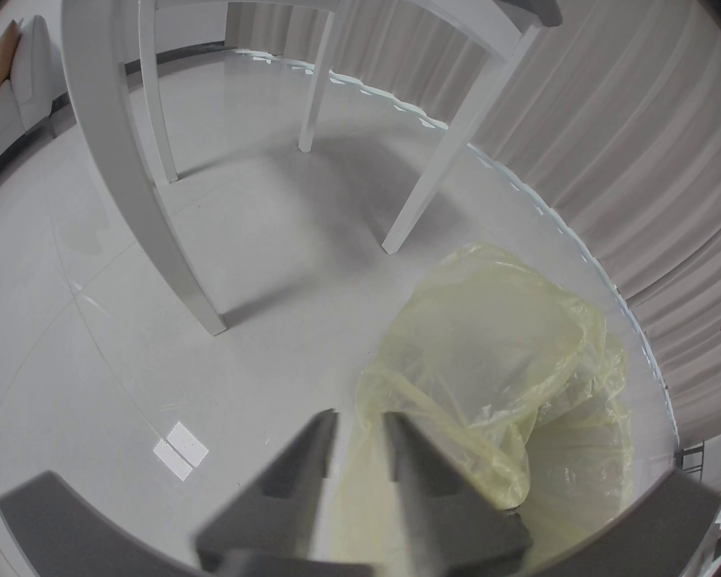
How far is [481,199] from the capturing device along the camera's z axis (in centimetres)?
71.5

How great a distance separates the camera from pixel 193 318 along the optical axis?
271mm

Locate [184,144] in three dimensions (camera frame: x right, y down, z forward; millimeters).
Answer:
(-458, -381, 433)

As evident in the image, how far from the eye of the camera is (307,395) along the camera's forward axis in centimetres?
27.4

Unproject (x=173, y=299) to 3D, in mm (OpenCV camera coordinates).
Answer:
(-275, 14, 273)

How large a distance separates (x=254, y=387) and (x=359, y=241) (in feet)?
1.01

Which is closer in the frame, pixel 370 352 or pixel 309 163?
pixel 370 352

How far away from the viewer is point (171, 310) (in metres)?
0.27

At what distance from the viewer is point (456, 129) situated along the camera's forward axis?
0.24 metres

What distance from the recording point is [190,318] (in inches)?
10.61

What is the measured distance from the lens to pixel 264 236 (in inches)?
14.64

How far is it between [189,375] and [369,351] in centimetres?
25.5

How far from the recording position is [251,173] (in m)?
0.44

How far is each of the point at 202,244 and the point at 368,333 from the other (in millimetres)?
314

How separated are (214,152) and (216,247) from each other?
315 mm

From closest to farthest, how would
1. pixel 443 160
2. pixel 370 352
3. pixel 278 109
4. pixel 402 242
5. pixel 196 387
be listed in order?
pixel 196 387
pixel 443 160
pixel 370 352
pixel 402 242
pixel 278 109

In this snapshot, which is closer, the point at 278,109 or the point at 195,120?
the point at 195,120

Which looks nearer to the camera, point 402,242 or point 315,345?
point 315,345

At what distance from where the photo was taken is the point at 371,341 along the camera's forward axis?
0.34 meters

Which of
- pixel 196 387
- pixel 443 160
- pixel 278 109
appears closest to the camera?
pixel 196 387

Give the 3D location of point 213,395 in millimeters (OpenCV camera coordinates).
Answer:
(-185, 134, 236)

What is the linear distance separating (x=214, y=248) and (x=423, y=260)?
394 mm

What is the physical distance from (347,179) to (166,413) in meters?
0.57
